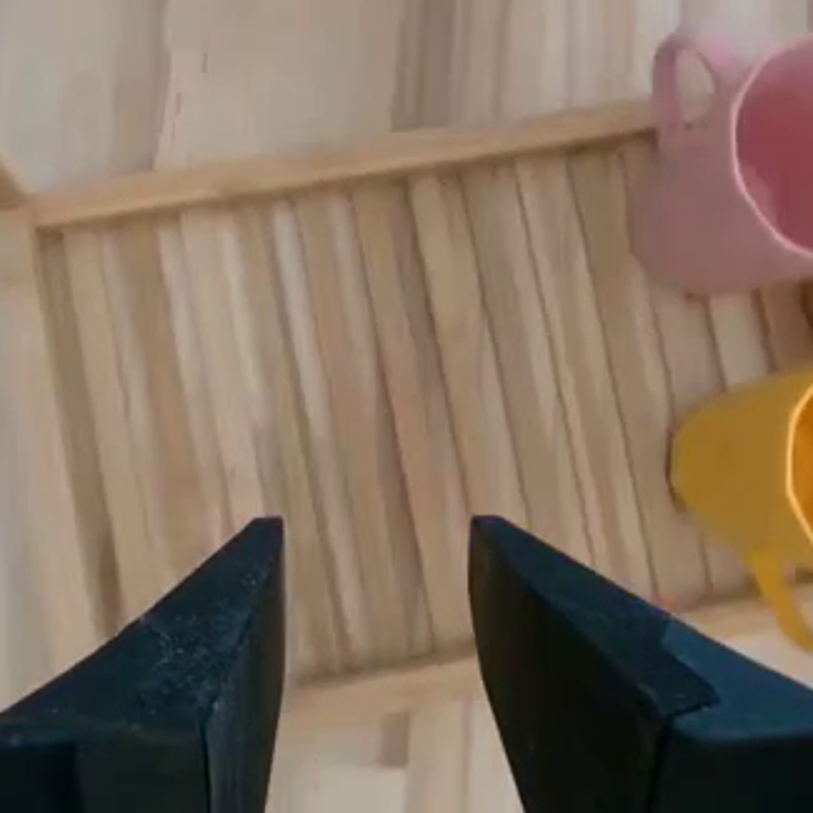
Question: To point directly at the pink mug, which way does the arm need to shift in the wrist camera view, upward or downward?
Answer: Up.

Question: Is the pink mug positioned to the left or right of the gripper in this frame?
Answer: Right.

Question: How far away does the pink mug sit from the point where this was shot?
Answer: Roughly 357 mm.

